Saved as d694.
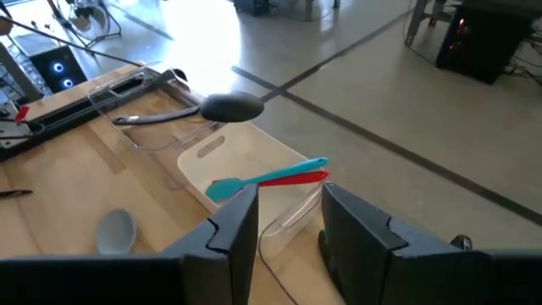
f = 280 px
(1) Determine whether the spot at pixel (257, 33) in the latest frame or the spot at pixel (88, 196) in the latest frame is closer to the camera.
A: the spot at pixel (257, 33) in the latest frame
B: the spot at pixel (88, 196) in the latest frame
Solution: B: the spot at pixel (88, 196) in the latest frame
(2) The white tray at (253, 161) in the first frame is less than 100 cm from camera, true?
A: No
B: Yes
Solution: B: Yes
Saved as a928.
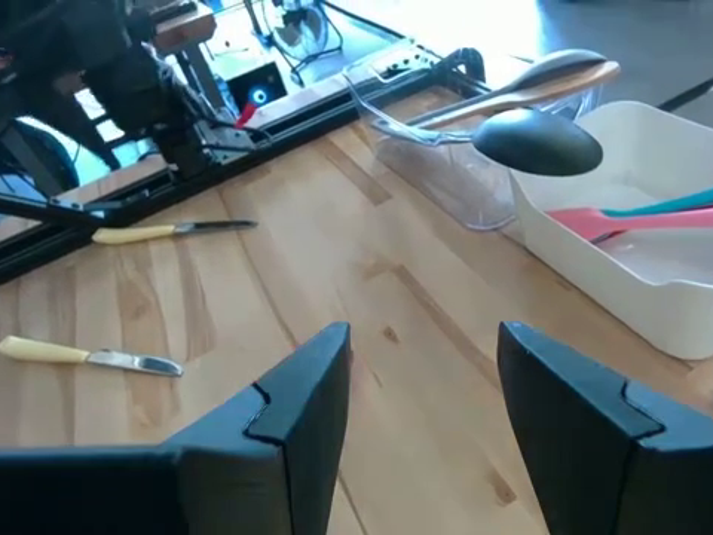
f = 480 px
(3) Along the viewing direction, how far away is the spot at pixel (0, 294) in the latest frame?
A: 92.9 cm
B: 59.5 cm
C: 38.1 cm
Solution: B: 59.5 cm
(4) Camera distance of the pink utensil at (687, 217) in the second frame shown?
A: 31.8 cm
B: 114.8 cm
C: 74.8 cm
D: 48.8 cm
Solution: A: 31.8 cm
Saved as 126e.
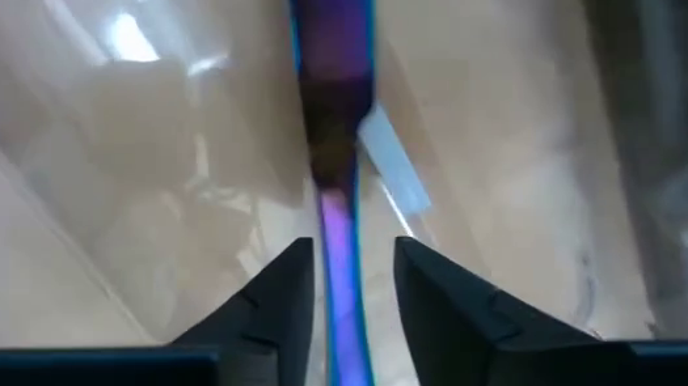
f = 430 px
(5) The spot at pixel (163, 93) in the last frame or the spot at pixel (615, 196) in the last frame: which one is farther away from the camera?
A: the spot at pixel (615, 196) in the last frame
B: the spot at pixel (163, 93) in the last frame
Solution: A: the spot at pixel (615, 196) in the last frame
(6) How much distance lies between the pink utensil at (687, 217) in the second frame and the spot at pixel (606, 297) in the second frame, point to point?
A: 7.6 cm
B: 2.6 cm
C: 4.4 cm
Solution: A: 7.6 cm
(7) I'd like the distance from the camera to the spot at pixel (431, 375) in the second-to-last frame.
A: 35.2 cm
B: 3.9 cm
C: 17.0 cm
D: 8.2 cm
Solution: A: 35.2 cm
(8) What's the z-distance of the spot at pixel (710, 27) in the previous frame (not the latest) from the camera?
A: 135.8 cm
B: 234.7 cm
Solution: B: 234.7 cm
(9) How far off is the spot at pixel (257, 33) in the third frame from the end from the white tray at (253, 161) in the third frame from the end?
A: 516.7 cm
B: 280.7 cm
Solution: B: 280.7 cm
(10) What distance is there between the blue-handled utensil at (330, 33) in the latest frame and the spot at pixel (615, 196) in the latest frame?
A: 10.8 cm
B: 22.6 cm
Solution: A: 10.8 cm
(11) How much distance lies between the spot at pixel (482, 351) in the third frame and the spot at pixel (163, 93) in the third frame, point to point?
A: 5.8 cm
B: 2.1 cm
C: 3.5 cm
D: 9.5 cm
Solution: D: 9.5 cm
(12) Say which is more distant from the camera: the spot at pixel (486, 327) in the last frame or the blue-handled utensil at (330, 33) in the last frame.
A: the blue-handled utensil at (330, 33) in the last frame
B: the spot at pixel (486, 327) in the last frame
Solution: A: the blue-handled utensil at (330, 33) in the last frame
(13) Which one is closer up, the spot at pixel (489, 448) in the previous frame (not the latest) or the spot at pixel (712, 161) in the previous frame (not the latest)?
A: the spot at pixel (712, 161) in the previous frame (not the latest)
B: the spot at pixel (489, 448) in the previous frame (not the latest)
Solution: B: the spot at pixel (489, 448) in the previous frame (not the latest)
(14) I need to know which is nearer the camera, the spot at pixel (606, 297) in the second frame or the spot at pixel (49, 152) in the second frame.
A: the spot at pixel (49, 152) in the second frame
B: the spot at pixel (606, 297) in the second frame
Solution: B: the spot at pixel (606, 297) in the second frame
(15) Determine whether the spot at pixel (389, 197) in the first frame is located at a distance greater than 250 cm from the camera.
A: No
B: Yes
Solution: A: No
